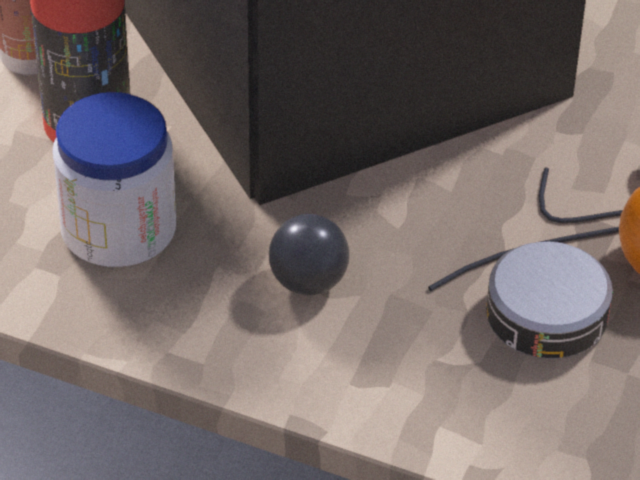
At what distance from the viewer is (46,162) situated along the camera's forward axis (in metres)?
1.669

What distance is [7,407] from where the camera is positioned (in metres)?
2.306

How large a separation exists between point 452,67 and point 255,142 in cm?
15.7

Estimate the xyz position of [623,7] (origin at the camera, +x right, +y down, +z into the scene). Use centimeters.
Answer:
(24.3, -18.6, 179.9)

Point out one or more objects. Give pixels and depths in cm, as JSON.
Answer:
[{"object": "can", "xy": [548, 300], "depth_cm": 153.4}]

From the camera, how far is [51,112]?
1.659 metres

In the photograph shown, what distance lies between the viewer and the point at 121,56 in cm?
163.2

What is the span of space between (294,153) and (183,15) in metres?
0.134

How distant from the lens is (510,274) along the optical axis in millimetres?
1550

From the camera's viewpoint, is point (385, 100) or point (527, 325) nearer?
point (527, 325)

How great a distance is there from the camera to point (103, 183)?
5.034 feet

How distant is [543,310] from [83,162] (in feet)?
1.076

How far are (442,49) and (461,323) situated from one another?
0.203 m

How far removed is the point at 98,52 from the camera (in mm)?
1609

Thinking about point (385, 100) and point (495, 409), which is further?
point (385, 100)

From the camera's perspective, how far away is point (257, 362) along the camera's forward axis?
60.57 inches

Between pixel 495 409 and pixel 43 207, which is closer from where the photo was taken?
pixel 495 409

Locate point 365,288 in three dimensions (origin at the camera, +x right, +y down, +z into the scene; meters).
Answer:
(0.032, 0.034, 1.587)
